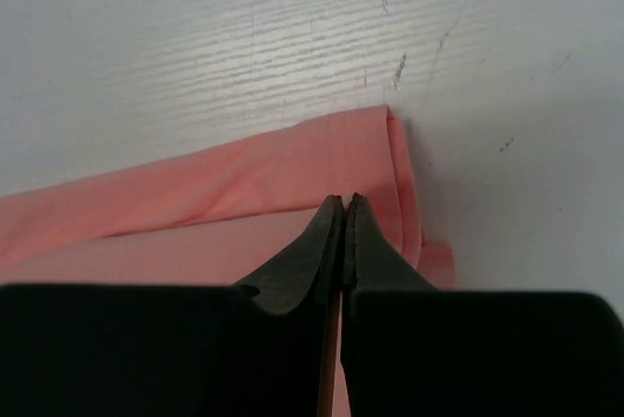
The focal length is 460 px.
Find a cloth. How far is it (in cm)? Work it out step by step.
Location: (201, 217)
Edges: (11, 195), (415, 196)
Apparent size = sqrt((415 - 11)^2 + (196 - 195)^2) = 404 px
Physical size: about 19.8 cm
Depth = focal length * physical size / apparent size = 460 * 19.8 / 404 = 22.5 cm
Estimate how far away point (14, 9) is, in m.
0.215
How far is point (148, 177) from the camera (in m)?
0.219
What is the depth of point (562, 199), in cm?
21.6
